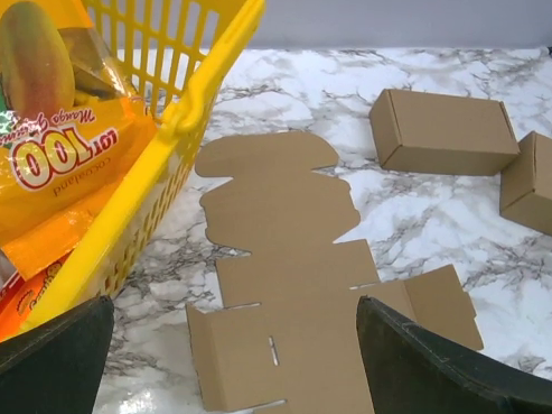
sideways offset of the yellow basket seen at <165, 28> from fingertips (millimetres): 67 left
end effector tip to the brown cardboard paper box seen at <279, 347> distance (millimetres): 327
the yellow basket depth from viewpoint (millimetres): 369
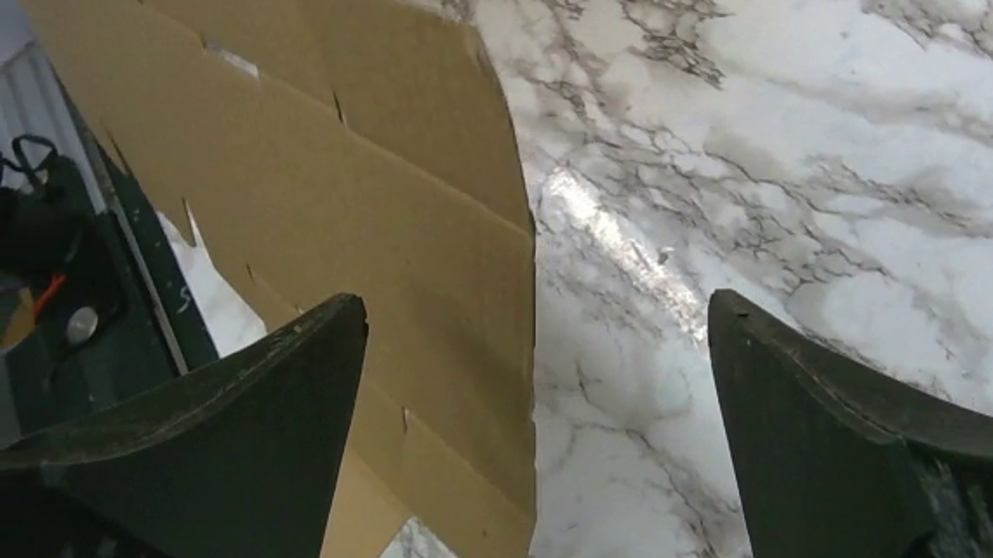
sideways offset of the brown cardboard paper box seen at <353, 166> from fingertips (millimetres): 41 left
the brown cardboard paper box seen at <353, 166> depth from viewpoint (millimetres): 157
